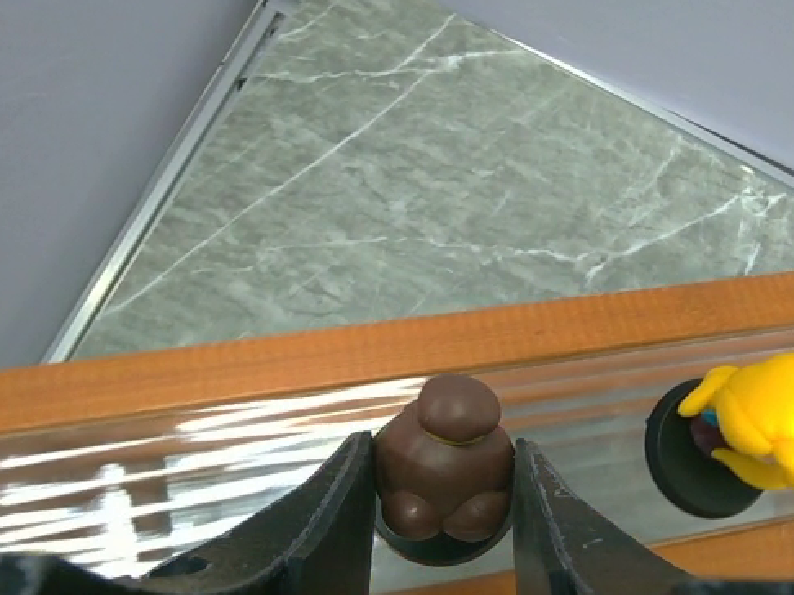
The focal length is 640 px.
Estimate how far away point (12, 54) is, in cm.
34.9
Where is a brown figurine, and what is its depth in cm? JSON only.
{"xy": [443, 453], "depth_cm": 13.6}
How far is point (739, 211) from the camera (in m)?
0.562
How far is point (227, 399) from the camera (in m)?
0.194
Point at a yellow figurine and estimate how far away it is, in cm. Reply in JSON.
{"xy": [789, 414], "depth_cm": 15.9}
